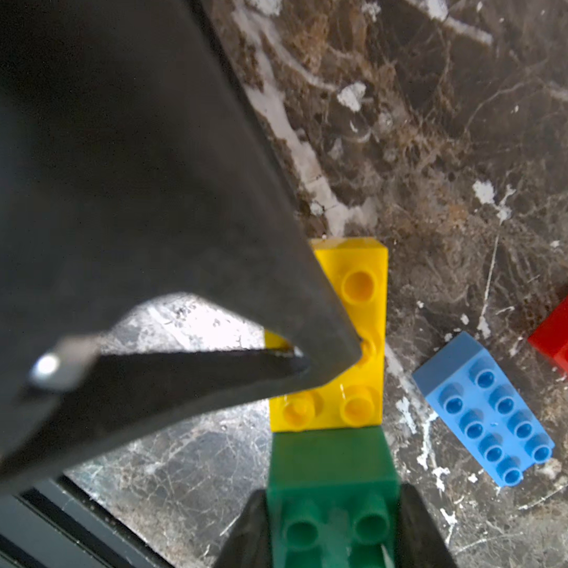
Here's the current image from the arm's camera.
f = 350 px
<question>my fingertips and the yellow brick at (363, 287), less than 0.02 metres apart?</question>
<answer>nope</answer>
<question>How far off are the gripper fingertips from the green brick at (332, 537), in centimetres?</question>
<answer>about 1.0 centimetres</answer>
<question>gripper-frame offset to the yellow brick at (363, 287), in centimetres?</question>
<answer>right by 0.6 centimetres / up by 5.3 centimetres / forward by 1.6 centimetres</answer>
